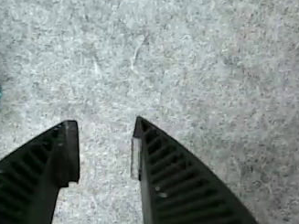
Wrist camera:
which of pixel column 222, row 223 and pixel column 91, row 197 does the camera see from farther away pixel column 91, row 197
Which one is closer to the lens, pixel column 34, row 185 or pixel column 123, row 27, in this image? Pixel column 34, row 185 is closer to the camera.
How far back from the lens is pixel column 259, row 193? Somewhere near 248 millimeters.
How far away from the viewer does pixel column 52, row 112 sit? I'd estimate 213 millimeters.
Say the depth of pixel column 241, row 155. Around 236 millimeters.
